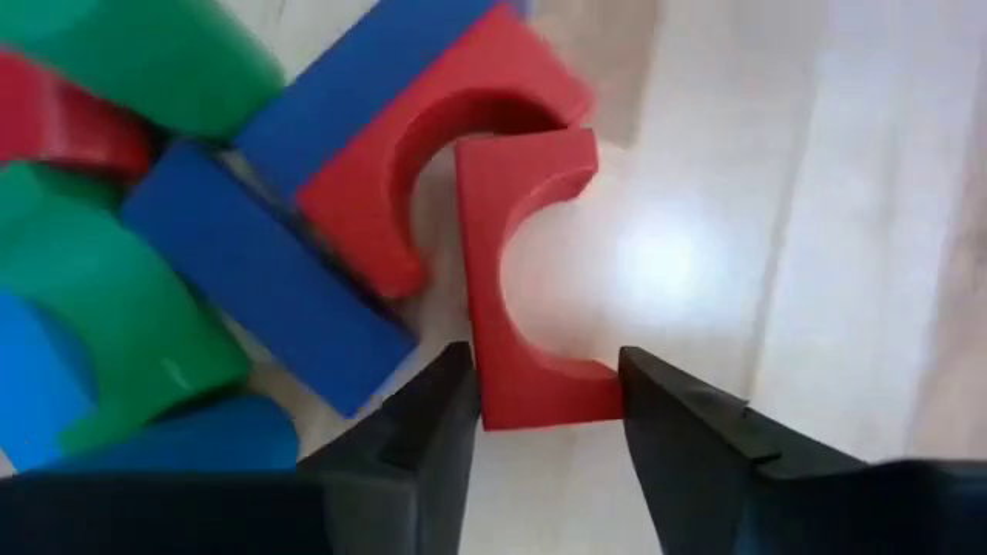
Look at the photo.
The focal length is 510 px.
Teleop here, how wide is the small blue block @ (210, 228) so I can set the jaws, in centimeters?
2.4 centimeters
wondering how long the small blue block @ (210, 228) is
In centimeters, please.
7.4 centimeters
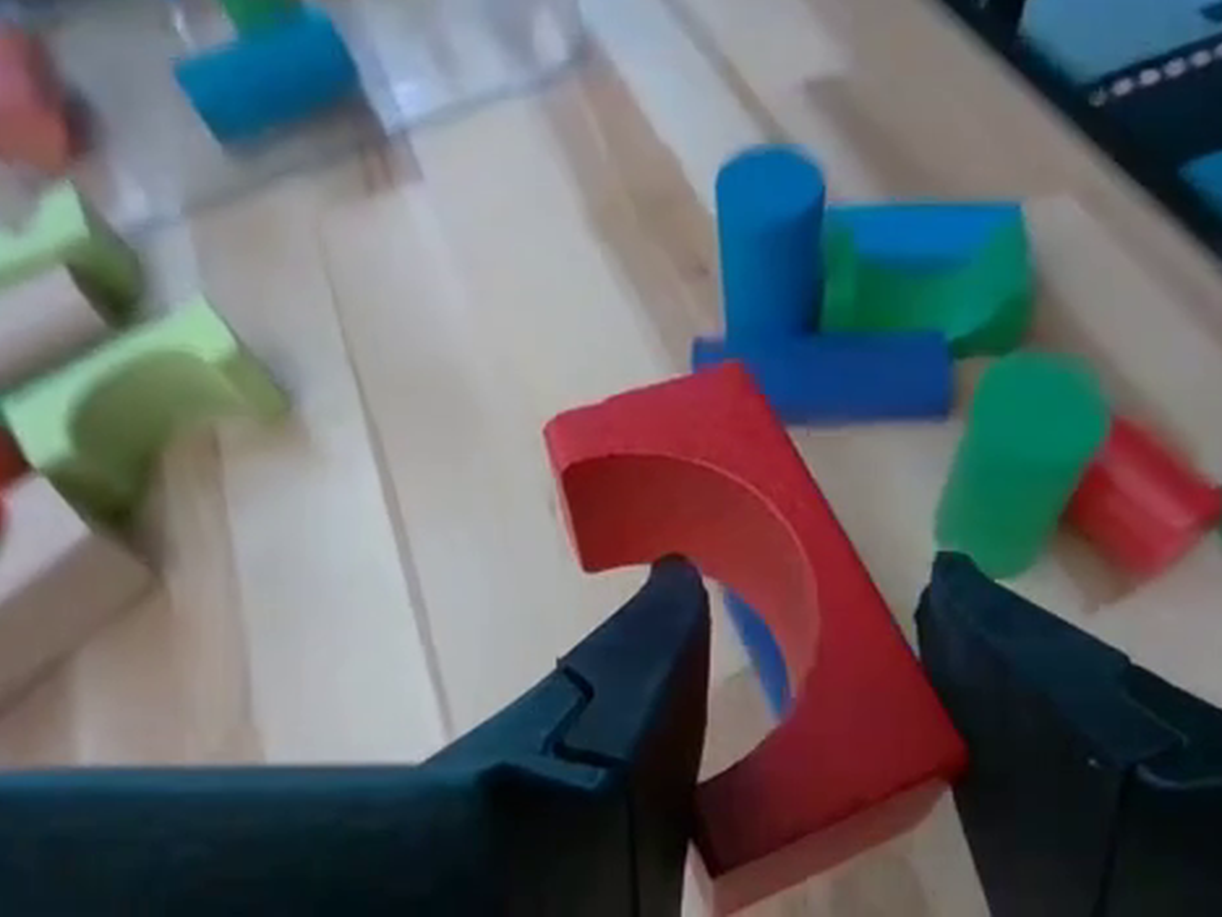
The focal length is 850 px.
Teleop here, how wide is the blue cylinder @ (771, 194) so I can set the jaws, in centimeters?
2.8 centimeters
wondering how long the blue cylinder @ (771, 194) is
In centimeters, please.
5.3 centimeters
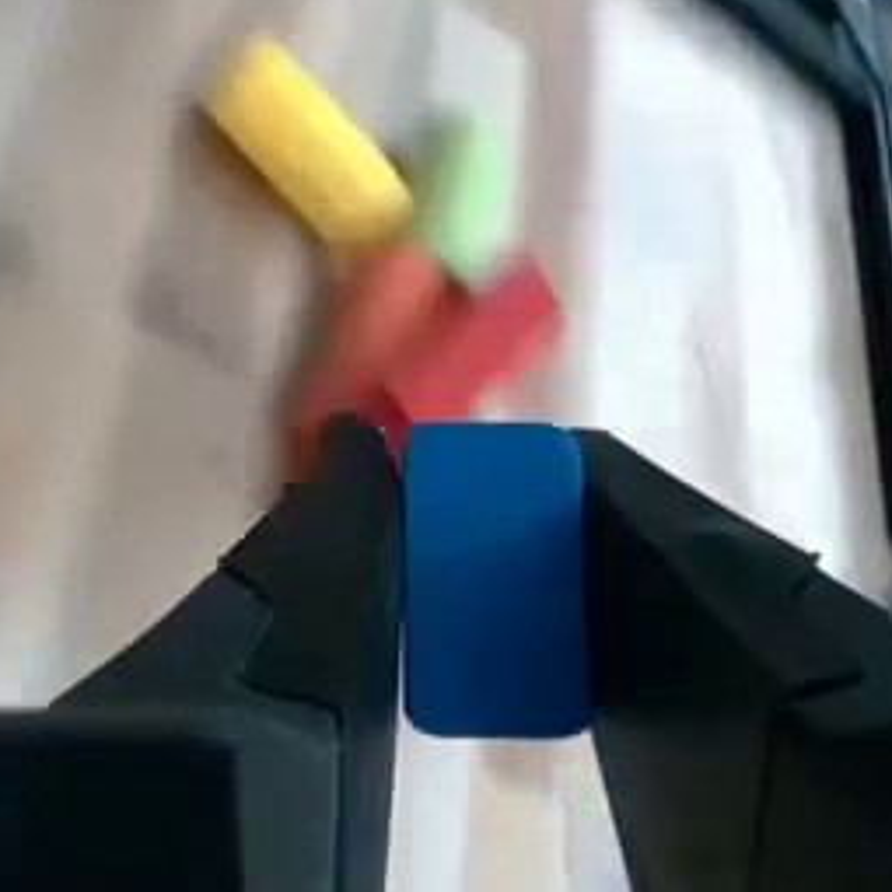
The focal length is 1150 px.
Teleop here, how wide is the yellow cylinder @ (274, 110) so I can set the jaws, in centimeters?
2.8 centimeters
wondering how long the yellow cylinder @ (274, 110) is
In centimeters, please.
6.7 centimeters
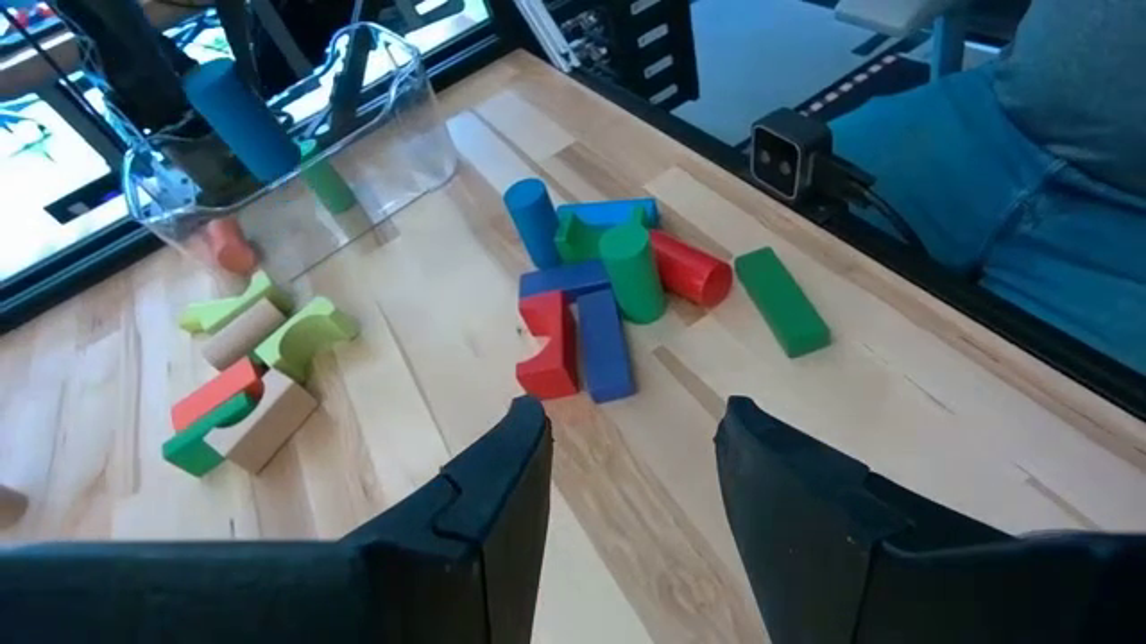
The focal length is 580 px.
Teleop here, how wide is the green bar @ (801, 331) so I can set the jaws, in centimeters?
2.6 centimeters
